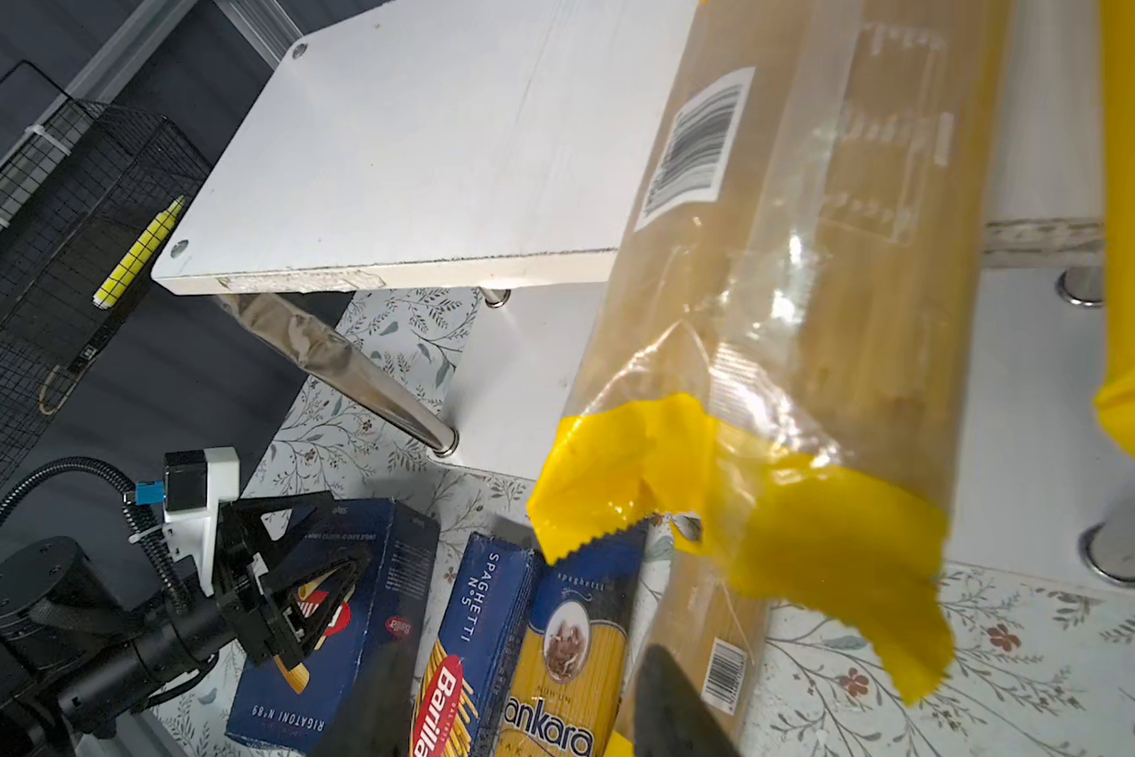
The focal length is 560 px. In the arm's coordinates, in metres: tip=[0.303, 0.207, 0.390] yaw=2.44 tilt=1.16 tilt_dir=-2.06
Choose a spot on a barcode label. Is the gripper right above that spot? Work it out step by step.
Barcode label: at (688, 177)
Spot straight below the gripper: (588, 703)
Error right in the picture ~ 0.047 m
Error up in the picture ~ 0.089 m
Picture right, in the arm's axes = (cos(yaw), sin(yaw)) = (cos(2.44), sin(2.44)) = (-0.764, 0.645)
Picture up, in the arm's axes = (-sin(yaw), cos(yaw)) = (-0.645, -0.764)
Move = error right * picture right + error up * picture up = 0.047 * (-0.764, 0.645) + 0.089 * (-0.645, -0.764) = (-0.093, -0.038) m
New position = tip + move = (0.303, 0.207) + (-0.093, -0.038) = (0.210, 0.169) m
Distance to move = sqrt((-0.093)**2 + (-0.038)**2) = 0.100 m
Lined up (within 0.02 m)? 0.100 >= 0.02, so no
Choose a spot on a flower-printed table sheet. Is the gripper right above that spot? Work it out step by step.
Flower-printed table sheet: at (1130, 733)
Spot straight below the gripper: (588, 703)
Error right in the picture ~ 0.187 m
Error up in the picture ~ 0.011 m, ignoring height (the point only appears below the landing spot because of the viewpoint)
Picture right, in the arm's axes = (cos(yaw), sin(yaw)) = (cos(2.44), sin(2.44)) = (-0.764, 0.645)
Picture up, in the arm's axes = (-sin(yaw), cos(yaw)) = (-0.645, -0.764)
Move = error right * picture right + error up * picture up = 0.187 * (-0.764, 0.645) + 0.011 * (-0.645, -0.764) = (-0.150, 0.112) m
New position = tip + move = (0.303, 0.207) + (-0.150, 0.112) = (0.153, 0.319) m
Distance to move = sqrt((-0.150)**2 + 0.112**2) = 0.187 m
Lined up (within 0.02 m)? 0.187 >= 0.02, so no
